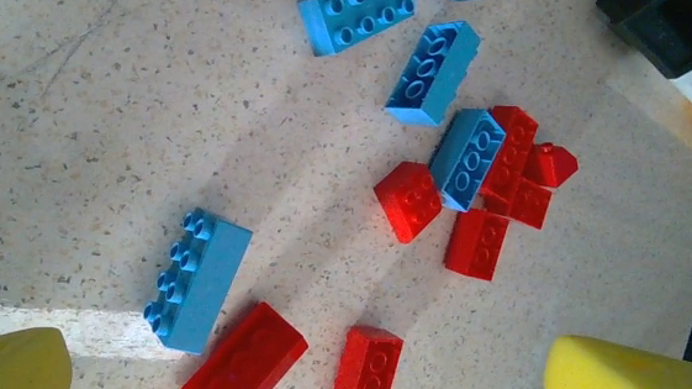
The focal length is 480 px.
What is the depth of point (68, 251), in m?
0.219
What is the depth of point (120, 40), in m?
0.217
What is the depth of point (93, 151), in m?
0.218
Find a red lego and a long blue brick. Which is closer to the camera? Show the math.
Red lego: pixel (262, 348), depth ≈ 25.4 cm
Long blue brick: pixel (426, 89), depth ≈ 29.1 cm
Depths: 25.4 < 29.1
Closer to the camera: red lego
